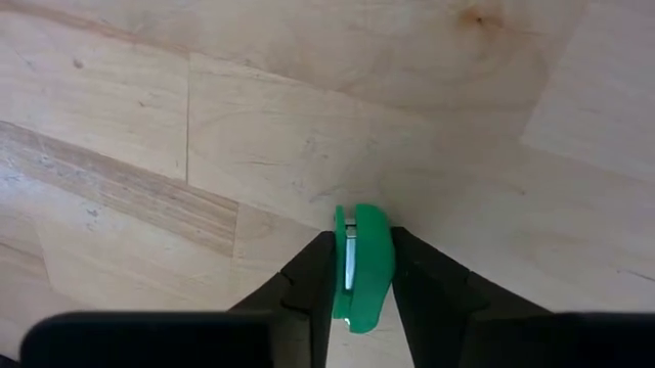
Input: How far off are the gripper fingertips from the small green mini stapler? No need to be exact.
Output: 2cm.
